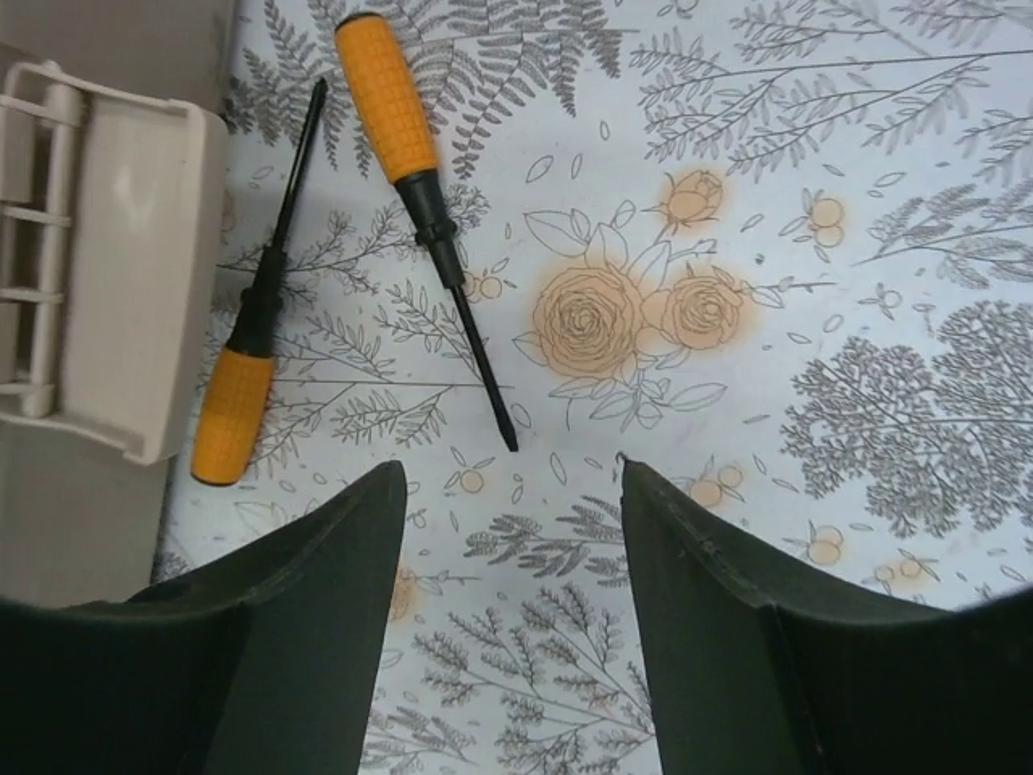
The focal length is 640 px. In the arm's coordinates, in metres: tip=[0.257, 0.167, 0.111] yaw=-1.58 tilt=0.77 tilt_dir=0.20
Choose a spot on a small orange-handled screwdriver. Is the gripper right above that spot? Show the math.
Small orange-handled screwdriver: at (389, 105)
Spot straight below the gripper: (562, 417)
Gap right in the picture: about -0.057 m
Gap up in the picture: about 0.109 m
Picture right, in the arm's axes = (cos(yaw), sin(yaw)) = (cos(-1.58), sin(-1.58)) = (-0.009, -1.000)
Picture up, in the arm's axes = (-sin(yaw), cos(yaw)) = (1.000, -0.009)
Move = gap right * picture right + gap up * picture up = -0.057 * (-0.009, -1.000) + 0.109 * (1.000, -0.009) = (0.110, 0.056) m
Goal = tip + move = (0.257, 0.167) + (0.110, 0.056) = (0.367, 0.223) m
Length of the move = sqrt(0.110^2 + 0.056^2) = 0.123 m
Lined up (within 0.02 m)? 0.123 >= 0.02, so no
